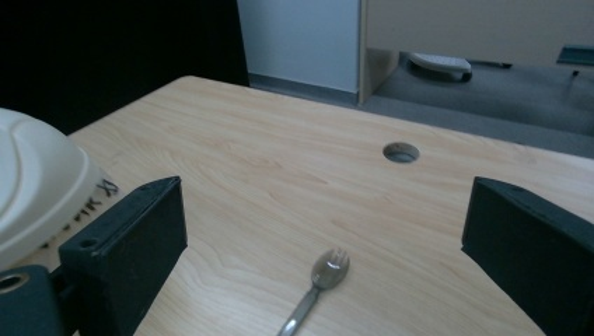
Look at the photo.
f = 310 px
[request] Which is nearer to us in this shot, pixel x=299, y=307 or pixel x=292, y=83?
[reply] Pixel x=299, y=307.
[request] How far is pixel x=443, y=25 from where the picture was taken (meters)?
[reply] ~1.26m.
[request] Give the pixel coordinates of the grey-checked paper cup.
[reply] Not visible.
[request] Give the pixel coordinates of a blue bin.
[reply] Not in this picture.
